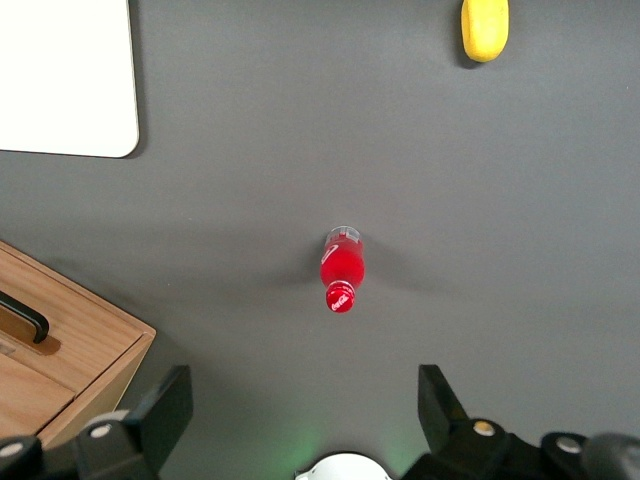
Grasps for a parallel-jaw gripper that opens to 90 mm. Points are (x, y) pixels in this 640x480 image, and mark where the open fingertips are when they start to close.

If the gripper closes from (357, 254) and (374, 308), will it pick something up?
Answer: No

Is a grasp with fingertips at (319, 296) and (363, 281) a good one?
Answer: Yes

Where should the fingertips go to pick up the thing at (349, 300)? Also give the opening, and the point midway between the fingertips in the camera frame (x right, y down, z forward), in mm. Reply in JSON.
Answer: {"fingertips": [[316, 287], [364, 289]], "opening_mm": 49, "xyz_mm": [16, 49, 396]}

